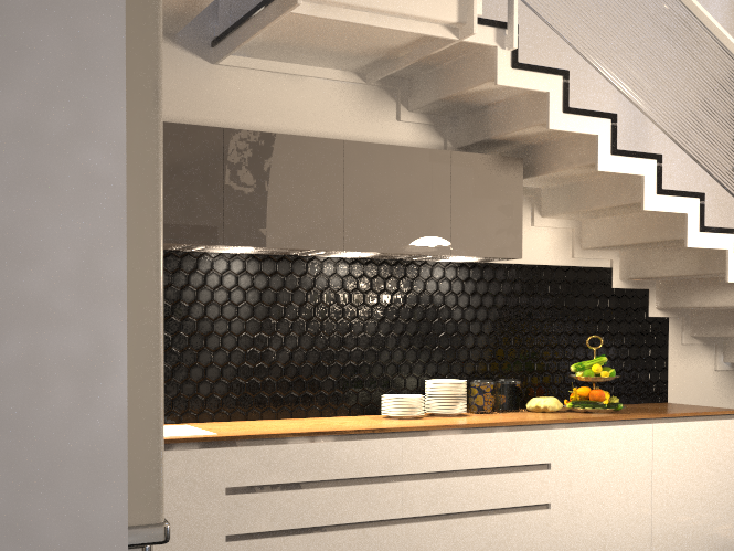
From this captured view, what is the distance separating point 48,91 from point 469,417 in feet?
15.2

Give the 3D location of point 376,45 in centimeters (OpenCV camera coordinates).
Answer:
(5, -106, 467)

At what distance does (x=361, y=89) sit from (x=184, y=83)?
95cm

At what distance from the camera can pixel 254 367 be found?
4802 millimetres

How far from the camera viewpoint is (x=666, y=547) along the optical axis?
17.2 ft

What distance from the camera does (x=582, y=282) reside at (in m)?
5.79

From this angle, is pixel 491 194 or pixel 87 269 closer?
pixel 87 269

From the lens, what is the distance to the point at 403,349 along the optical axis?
5.20 m

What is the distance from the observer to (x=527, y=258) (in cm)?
563

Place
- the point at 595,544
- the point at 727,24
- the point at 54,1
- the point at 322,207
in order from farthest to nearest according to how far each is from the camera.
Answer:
the point at 727,24, the point at 595,544, the point at 322,207, the point at 54,1

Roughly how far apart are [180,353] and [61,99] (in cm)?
425

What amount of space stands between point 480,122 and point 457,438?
66.2 inches

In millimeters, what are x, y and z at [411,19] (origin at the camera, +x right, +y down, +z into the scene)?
(187, -1084, 4275)

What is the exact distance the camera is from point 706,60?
16.5 ft

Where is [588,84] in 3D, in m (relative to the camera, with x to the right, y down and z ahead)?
(1.31, -1.12, 5.89)

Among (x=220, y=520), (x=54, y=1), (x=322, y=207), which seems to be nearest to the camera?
(x=54, y=1)

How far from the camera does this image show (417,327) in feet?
17.2

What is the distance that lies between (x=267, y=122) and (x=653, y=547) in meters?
3.03

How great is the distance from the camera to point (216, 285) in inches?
186

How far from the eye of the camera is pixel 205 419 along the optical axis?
4.67m

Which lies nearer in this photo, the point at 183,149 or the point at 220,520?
the point at 220,520

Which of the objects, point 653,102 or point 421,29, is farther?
point 653,102

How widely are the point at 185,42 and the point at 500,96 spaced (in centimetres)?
155
